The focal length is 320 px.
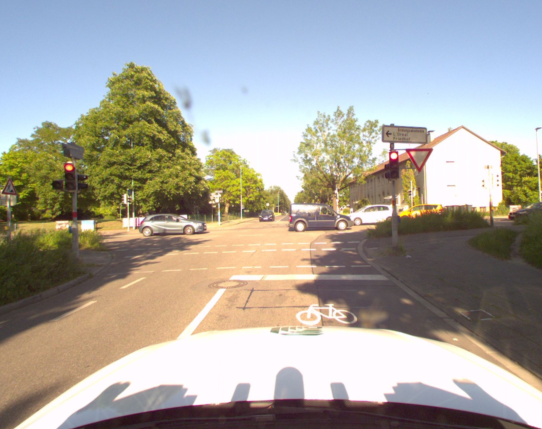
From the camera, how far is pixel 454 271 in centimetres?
659

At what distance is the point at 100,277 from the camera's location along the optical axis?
27.3 feet

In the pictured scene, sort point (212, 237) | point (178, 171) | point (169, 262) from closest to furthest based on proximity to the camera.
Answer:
1. point (169, 262)
2. point (212, 237)
3. point (178, 171)

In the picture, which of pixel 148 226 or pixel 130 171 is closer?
pixel 148 226

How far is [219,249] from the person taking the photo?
12.3m

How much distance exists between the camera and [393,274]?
22.6 ft

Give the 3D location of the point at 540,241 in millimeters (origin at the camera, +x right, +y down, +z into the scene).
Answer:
(6067, 605, 6752)

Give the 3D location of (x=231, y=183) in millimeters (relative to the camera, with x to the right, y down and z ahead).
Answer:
(-6218, -5041, 51801)

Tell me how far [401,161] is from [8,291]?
41691 millimetres

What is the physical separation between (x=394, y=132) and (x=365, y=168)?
29.0 meters

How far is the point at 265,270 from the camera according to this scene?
7692 millimetres

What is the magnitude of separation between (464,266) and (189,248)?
9943 mm

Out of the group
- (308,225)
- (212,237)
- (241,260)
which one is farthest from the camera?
(308,225)

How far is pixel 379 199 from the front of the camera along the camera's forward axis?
51978mm

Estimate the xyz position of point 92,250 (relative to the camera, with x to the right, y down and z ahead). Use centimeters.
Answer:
(-742, 147, 1389)

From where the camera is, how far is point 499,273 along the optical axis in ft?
20.2

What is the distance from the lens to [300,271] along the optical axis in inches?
303

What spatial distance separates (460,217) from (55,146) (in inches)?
2135

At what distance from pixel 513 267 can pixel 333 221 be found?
13568mm

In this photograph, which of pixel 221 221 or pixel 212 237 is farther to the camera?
pixel 221 221

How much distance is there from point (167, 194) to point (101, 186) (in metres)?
5.75

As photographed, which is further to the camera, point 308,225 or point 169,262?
point 308,225

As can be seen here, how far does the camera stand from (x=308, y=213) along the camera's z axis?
65.6ft
